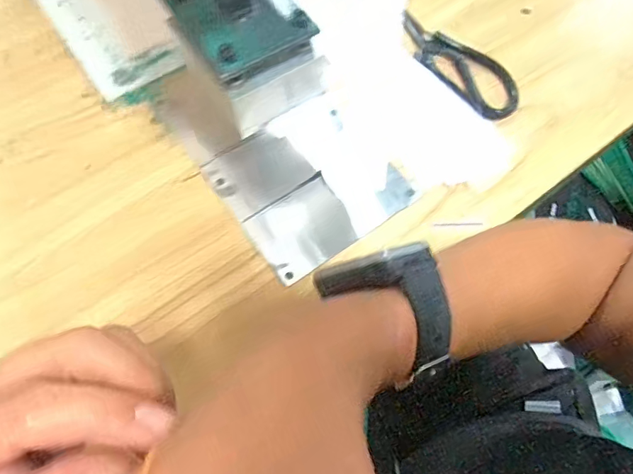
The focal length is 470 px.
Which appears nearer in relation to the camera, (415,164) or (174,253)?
(174,253)

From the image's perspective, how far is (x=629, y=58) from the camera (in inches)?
17.97

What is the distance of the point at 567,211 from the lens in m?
0.91

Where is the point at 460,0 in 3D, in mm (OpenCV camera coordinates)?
(172, -281, 544)

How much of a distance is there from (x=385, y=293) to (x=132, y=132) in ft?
1.21

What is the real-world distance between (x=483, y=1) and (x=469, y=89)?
15.3 cm

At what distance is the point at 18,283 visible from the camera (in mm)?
401

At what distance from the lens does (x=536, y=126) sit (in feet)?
1.40

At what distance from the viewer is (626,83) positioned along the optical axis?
451mm

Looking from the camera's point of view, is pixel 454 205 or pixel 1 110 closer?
pixel 454 205

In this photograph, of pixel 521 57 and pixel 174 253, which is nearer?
pixel 174 253

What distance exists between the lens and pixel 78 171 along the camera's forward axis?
1.476ft

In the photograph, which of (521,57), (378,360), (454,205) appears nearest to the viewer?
(378,360)

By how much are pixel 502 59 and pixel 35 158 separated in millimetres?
484

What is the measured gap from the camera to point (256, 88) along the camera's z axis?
345mm

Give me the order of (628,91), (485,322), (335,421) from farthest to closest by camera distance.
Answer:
1. (628,91)
2. (485,322)
3. (335,421)

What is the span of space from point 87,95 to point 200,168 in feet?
0.48

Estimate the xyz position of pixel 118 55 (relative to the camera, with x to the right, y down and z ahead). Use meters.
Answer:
(-0.202, -0.187, 0.501)

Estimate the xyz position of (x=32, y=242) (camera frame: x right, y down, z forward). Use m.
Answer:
(-0.240, 0.005, 0.419)

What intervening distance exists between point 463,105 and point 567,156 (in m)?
0.11

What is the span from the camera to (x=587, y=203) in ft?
2.91

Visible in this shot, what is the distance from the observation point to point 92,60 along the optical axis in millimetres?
498

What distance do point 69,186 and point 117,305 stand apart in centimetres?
13.4
